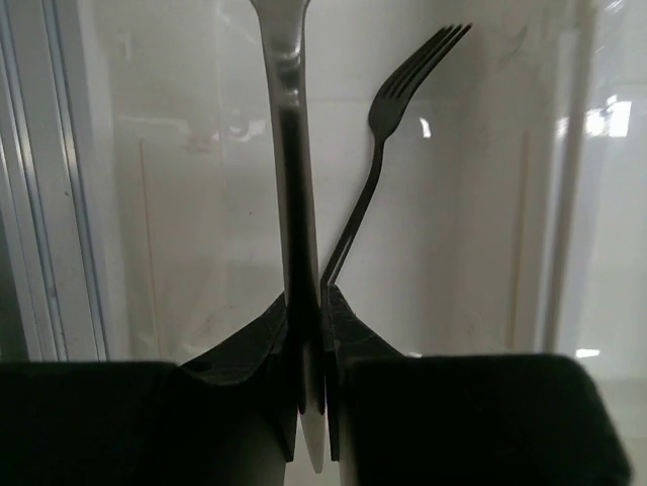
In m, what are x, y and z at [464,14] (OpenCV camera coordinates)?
(0.063, -0.107, 0.180)

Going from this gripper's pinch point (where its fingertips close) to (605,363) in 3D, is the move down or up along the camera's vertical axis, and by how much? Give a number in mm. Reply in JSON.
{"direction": "down", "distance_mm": 44}

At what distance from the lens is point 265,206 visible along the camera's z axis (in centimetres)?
20.7

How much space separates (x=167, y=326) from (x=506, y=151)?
5.61 inches

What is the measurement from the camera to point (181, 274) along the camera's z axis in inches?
6.53

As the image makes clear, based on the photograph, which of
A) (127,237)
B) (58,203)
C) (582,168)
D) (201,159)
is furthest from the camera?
(58,203)

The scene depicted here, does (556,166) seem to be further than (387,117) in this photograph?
No

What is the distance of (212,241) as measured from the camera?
19.7cm

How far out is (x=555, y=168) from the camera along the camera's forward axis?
10.7cm

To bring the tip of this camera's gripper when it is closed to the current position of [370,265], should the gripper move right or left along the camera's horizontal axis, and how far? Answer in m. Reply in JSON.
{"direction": "right", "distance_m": 0.029}

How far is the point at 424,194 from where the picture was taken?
199mm

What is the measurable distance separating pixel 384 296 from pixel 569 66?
134 millimetres

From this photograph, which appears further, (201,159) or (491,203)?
(201,159)

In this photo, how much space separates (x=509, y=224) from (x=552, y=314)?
3.6 cm

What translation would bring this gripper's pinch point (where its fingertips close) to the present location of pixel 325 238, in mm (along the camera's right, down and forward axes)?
(5, -22, 57)

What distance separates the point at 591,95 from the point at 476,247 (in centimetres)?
9.0

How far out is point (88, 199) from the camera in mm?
239

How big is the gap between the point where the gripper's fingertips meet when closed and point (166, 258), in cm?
5.8

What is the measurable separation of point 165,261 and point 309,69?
0.115m

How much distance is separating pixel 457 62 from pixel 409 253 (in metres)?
0.094

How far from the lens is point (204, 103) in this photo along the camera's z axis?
0.186 m

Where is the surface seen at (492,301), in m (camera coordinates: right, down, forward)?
(0.066, 0.021, 0.156)

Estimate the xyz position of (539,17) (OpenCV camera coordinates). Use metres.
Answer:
(0.062, -0.067, 0.113)

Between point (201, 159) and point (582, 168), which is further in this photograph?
point (201, 159)

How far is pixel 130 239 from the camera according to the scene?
130mm

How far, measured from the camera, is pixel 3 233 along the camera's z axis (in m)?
0.251

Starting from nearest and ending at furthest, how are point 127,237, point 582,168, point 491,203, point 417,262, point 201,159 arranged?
point 582,168, point 127,237, point 491,203, point 201,159, point 417,262
